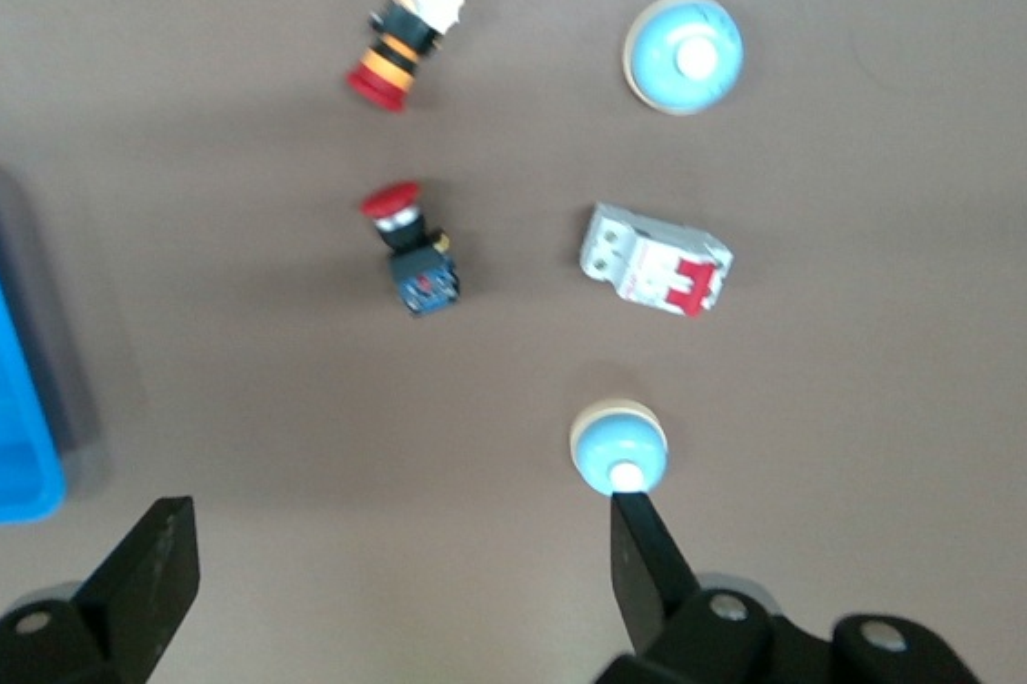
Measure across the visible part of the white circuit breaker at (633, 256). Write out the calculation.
Real size ≈ 8.0 cm
Endpoints: (583, 242), (721, 282)
Size in the image = sqrt((721 - 583)^2 + (282 - 242)^2) = 144 px
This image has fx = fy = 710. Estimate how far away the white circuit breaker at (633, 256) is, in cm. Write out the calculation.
Depth = focal length * real size / size in the image = 710 * 8.0 / 144 = 39.4 cm
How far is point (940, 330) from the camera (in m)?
0.446
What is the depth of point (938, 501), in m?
0.483
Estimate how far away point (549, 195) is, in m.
0.438
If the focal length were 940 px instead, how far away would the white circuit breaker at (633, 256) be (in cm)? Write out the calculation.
Depth = focal length * real size / size in the image = 940 * 8.0 / 144 = 52.2 cm
